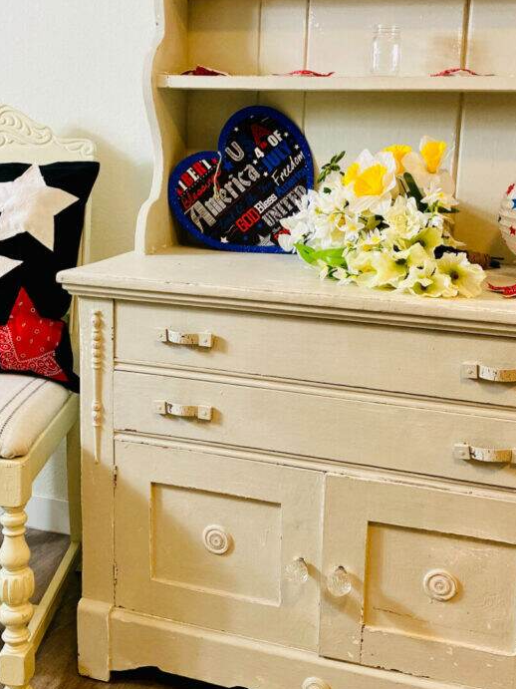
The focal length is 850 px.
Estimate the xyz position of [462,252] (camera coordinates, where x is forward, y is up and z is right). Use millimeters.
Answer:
(1479, 160, 357)

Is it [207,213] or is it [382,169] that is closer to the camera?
[382,169]

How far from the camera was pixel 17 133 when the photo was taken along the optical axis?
190 cm

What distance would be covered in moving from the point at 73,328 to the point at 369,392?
0.82 m

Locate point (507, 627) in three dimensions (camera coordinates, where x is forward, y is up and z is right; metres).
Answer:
(1.40, -0.46, 0.40)

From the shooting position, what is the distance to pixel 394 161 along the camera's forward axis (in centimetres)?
148

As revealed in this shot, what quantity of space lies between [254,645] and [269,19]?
4.03ft

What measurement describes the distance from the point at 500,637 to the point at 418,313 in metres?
0.55

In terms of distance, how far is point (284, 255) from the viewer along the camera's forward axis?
1.73 metres

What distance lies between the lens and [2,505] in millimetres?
1449

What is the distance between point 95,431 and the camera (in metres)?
1.56

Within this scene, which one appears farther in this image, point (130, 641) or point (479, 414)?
point (130, 641)

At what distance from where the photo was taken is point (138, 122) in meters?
1.93

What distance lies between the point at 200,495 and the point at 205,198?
628mm

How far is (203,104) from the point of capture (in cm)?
183

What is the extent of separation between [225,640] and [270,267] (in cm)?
68

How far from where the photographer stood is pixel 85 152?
187 centimetres

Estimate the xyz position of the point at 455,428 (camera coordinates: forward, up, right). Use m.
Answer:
(1.35, -0.13, 0.31)

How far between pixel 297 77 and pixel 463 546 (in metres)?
0.89

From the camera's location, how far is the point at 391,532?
1.43 m
